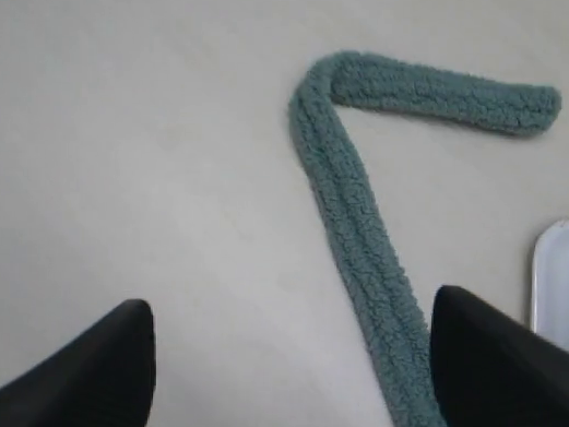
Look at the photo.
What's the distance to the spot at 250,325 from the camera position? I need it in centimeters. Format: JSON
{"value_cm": 30.9}
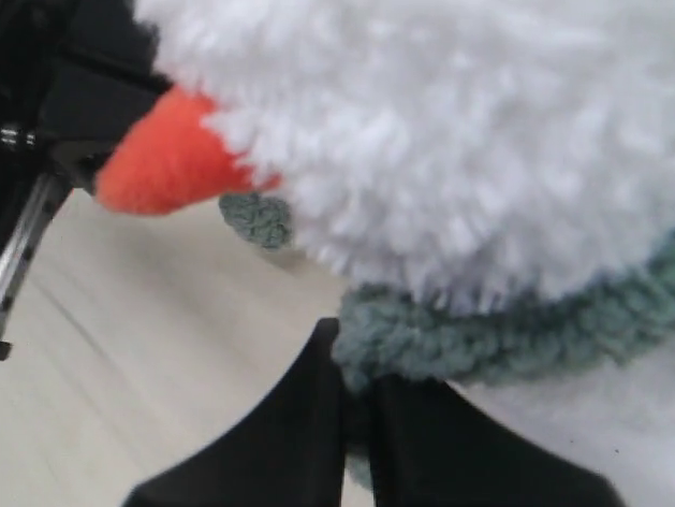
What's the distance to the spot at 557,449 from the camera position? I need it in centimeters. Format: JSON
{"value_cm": 18.3}
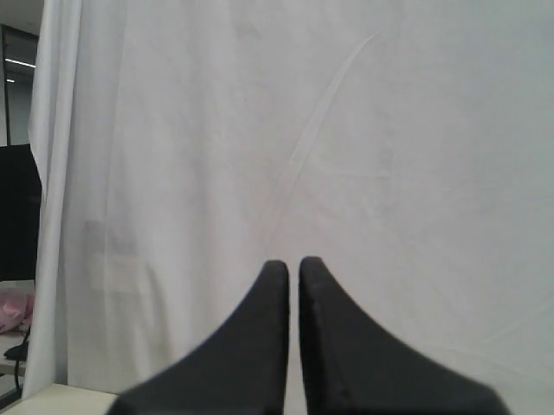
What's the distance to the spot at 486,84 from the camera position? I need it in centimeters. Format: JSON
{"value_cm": 66.4}
